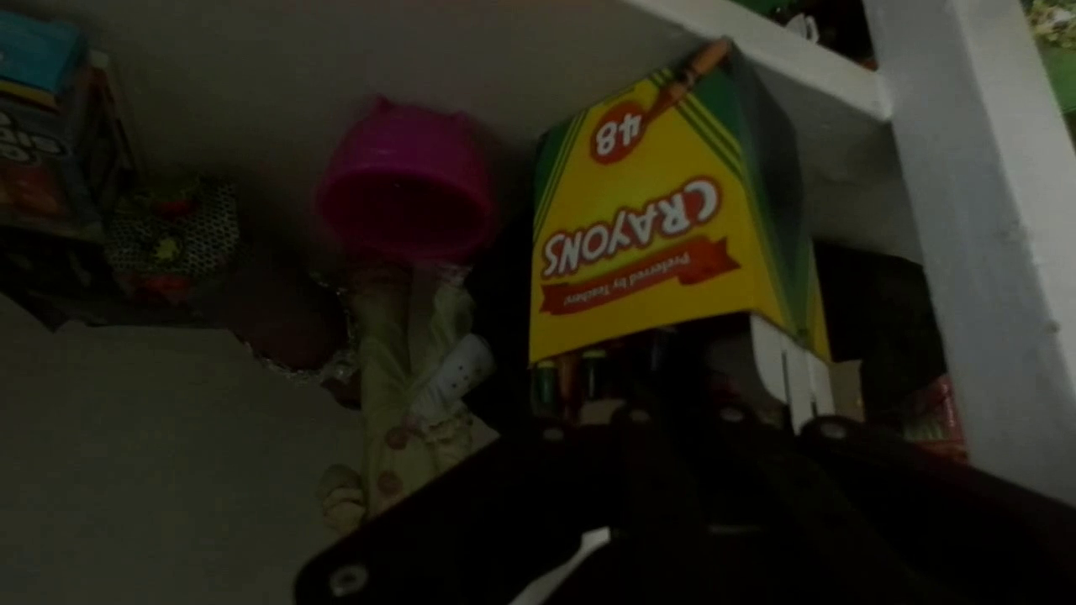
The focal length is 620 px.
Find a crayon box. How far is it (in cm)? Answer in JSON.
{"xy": [639, 227], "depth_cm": 16.7}
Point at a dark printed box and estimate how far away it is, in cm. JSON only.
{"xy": [42, 169], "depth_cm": 19.2}
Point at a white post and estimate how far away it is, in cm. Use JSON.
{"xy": [1000, 253], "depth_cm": 16.6}
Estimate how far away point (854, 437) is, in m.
0.117
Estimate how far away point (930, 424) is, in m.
0.431
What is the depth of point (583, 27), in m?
0.172
